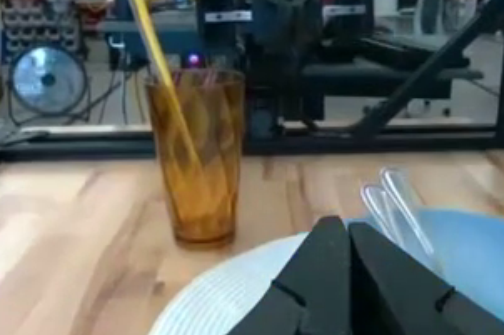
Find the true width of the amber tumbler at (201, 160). I'd put it at 2.5 inches.
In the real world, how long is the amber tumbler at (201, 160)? That's around 5.7 inches.
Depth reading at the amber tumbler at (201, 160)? About 16.5 inches.
